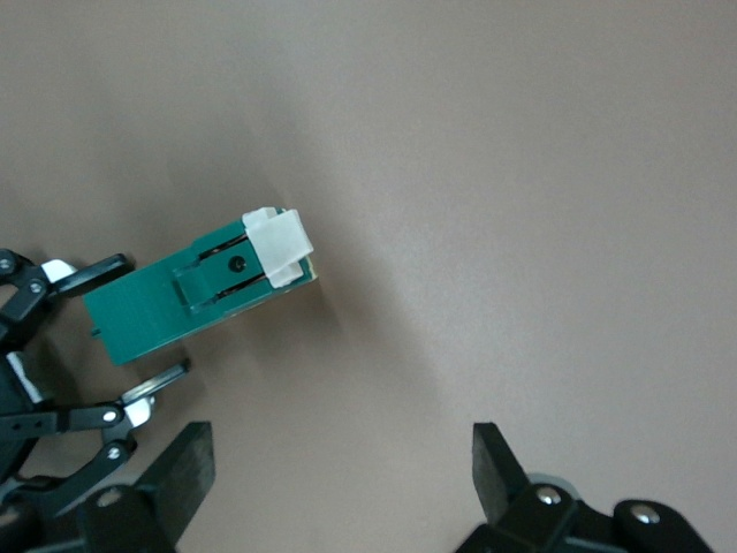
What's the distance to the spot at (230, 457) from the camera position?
27.7 cm.
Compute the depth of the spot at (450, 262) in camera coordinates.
27.6 cm.
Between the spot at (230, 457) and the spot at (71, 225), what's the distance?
17.3 cm.
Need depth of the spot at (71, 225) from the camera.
26.9 cm.
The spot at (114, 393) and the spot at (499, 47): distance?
31.9 cm.
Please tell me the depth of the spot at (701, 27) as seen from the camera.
27.4 cm.
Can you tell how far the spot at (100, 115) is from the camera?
26.7 cm.
